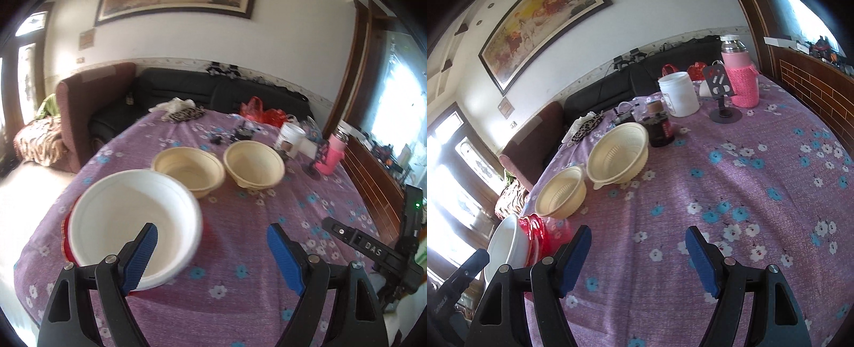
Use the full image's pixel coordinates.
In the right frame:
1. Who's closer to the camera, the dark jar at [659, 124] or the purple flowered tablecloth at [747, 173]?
The purple flowered tablecloth
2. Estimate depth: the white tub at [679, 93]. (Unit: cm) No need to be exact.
34 centimetres
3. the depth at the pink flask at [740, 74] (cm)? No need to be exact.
24 centimetres
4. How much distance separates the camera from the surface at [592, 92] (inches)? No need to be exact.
54 inches
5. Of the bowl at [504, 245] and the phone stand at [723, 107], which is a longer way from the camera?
The phone stand
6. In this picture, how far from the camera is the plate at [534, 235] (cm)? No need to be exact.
24 centimetres
